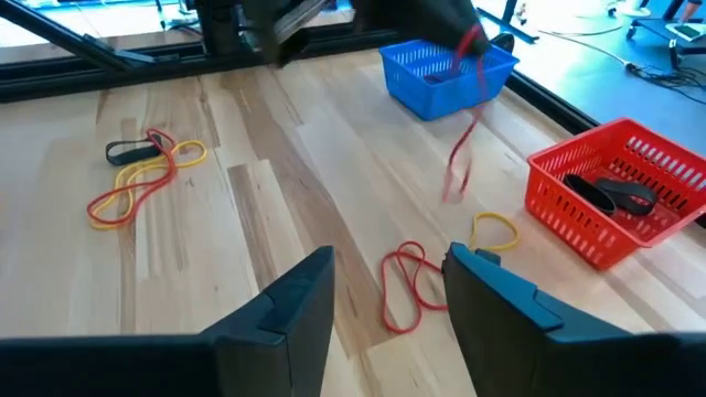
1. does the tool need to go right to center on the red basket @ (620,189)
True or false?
True
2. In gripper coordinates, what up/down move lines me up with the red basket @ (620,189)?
It's 5.7 centimetres down.
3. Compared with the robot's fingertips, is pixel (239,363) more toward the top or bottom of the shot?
Pixel (239,363) is closer to the bottom edge than the robot's fingertips.
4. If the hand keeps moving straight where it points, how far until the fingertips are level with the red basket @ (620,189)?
Around 23.1 centimetres forward.
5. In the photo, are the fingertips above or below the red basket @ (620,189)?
In the photo, the fingertips are below the red basket @ (620,189).
